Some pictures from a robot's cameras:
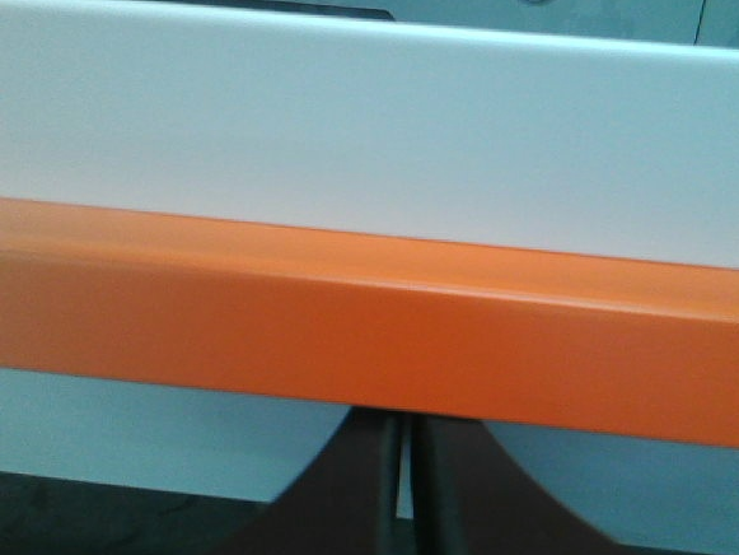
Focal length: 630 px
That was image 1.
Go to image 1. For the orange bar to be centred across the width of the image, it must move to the left.
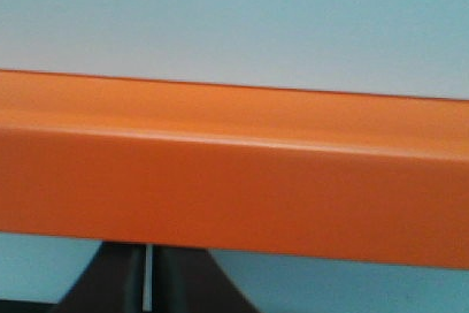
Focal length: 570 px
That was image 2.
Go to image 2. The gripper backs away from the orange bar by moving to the left.
